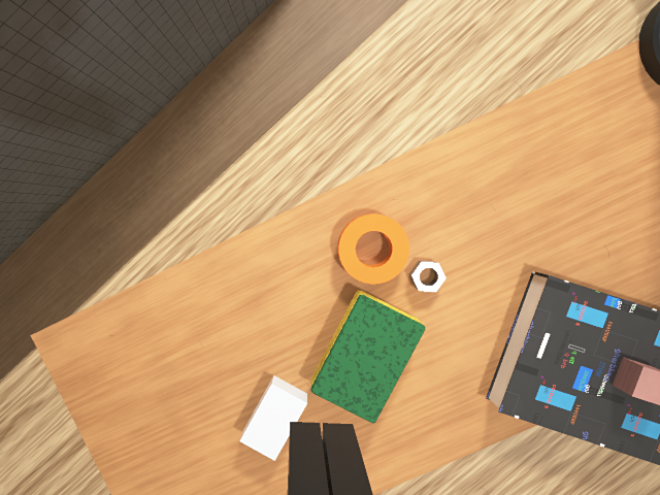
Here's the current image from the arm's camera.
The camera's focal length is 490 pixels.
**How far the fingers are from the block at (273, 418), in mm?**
Approximately 310 mm

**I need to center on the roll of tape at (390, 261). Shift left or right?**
Right

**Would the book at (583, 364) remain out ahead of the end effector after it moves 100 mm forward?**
Yes

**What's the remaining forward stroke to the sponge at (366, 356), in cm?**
Approximately 27.7 cm

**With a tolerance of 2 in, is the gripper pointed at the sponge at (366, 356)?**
No

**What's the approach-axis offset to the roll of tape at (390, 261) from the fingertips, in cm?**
Approximately 28.8 cm

